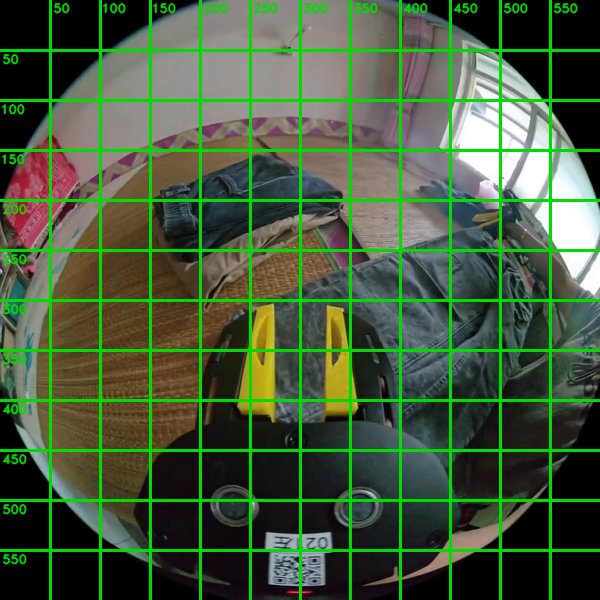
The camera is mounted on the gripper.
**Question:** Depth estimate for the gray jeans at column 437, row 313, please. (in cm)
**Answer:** 31 centimeters

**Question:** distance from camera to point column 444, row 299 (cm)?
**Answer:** 33 centimeters

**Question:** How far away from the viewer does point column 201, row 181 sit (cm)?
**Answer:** 33 centimeters

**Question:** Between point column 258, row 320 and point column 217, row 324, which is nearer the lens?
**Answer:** Point column 258, row 320

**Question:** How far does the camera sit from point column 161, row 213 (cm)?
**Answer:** 26 centimeters

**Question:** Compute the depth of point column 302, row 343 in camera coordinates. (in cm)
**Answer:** 24 centimeters

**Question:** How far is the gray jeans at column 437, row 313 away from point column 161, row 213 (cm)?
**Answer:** 61 centimeters

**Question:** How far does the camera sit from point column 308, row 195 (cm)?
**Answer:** 34 centimeters

